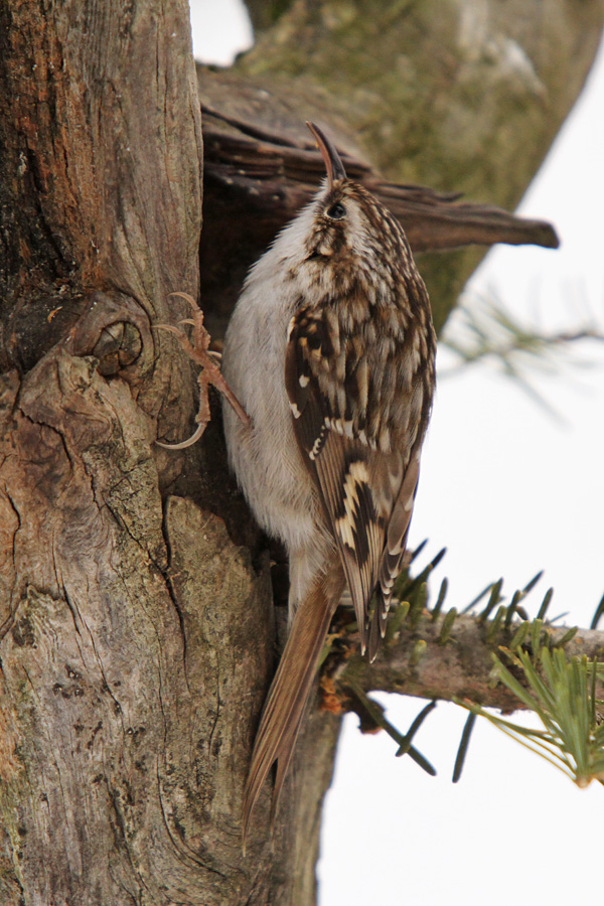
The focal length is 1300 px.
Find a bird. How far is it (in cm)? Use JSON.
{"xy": [328, 425], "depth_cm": 23.1}
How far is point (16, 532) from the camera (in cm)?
19.3
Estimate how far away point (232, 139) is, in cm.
23.5
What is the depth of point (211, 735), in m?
0.21
